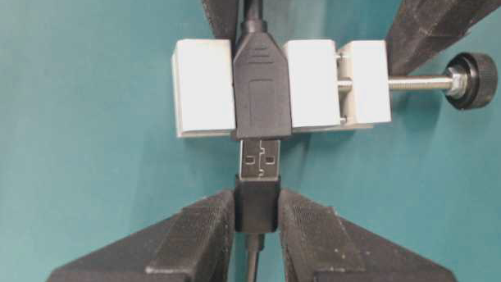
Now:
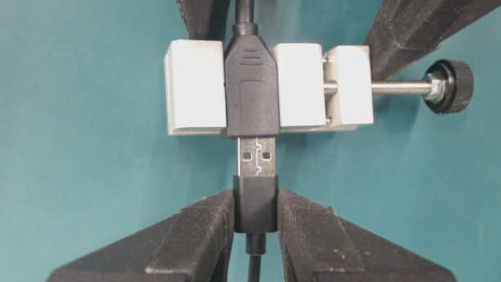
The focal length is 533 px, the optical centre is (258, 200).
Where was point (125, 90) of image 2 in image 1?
[132, 91]
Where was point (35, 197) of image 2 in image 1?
[41, 201]
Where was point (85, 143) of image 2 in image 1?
[92, 146]
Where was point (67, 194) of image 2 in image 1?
[73, 198]
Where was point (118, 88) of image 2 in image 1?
[125, 89]
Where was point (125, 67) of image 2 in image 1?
[132, 68]
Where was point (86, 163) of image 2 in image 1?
[93, 166]
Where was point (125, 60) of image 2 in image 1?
[132, 60]
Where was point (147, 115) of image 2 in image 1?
[155, 117]
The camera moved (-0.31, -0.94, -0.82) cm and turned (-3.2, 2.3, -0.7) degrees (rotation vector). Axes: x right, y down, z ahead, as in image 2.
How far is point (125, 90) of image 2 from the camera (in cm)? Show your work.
Match in image 1: (132, 91)
Lens distortion: small
Without the rotation = (132, 91) rotated by (3.2, -2.3, 0.7) degrees = (109, 57)
Disparity in y = 57 - 90 = -33 px
Pixels from centre = 57 - 200 = -143 px
Depth = (focal length * move down - pixels from centre * move ahead) / disparity = (533 * (-0.94) - (-143) * (-0.82)) / (-33) = (-501.02 - 117.26) / (-33) = -618.28 / (-33) = 18.7 cm
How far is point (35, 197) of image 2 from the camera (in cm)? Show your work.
Match in image 1: (41, 201)
Lens distortion: small
Without the rotation = (41, 201) rotated by (3.2, -2.3, 0.7) degrees = (15, 168)
Disparity in y = 168 - 197 = -29 px
Pixels from centre = 168 - 200 = -32 px
Depth = (focal length * move down - pixels from centre * move ahead) / disparity = (533 * (-0.94) - (-32) * (-0.82)) / (-29) = (-501.02 - 26.24) / (-29) = -527.26 / (-29) = 18.2 cm
